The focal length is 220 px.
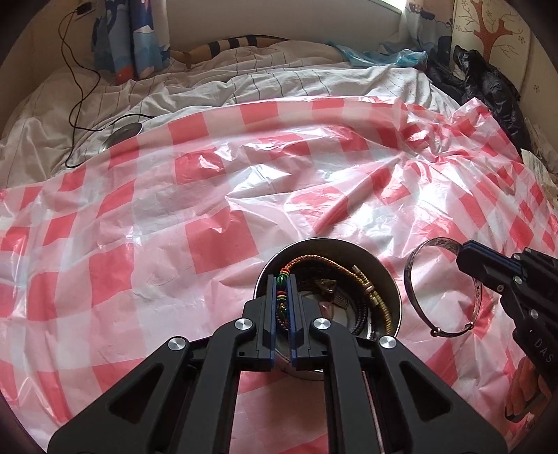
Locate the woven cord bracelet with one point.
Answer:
(303, 258)

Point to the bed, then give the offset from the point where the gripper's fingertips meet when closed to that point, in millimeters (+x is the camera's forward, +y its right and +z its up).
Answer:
(279, 77), offset (302, 5, 401)

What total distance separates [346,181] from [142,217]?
0.24 m

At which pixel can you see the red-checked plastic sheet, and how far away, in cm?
(209, 196), 21.4 cm

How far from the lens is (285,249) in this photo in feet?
0.49

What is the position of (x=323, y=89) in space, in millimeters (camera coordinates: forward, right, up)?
(430, 110, 330)

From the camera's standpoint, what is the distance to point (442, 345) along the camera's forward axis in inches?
4.83

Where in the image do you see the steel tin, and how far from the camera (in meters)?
[396,297], 0.126 meters

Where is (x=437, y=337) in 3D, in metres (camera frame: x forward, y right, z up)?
(0.128, 0.137, -0.094)

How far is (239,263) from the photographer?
178 mm

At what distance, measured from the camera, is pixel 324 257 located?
6.43 inches

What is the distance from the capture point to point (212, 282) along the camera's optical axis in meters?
0.16

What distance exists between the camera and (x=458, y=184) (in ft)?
0.81

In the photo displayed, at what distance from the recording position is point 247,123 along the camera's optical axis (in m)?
0.30

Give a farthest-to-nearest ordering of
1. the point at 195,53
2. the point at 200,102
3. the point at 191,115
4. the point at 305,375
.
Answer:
1. the point at 195,53
2. the point at 200,102
3. the point at 191,115
4. the point at 305,375

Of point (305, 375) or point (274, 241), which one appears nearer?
point (305, 375)

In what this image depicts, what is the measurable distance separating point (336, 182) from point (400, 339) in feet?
0.60

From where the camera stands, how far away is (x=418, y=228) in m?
0.20

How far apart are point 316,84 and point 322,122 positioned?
217 mm

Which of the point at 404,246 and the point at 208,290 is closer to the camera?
the point at 208,290

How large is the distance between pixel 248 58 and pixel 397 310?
699 mm
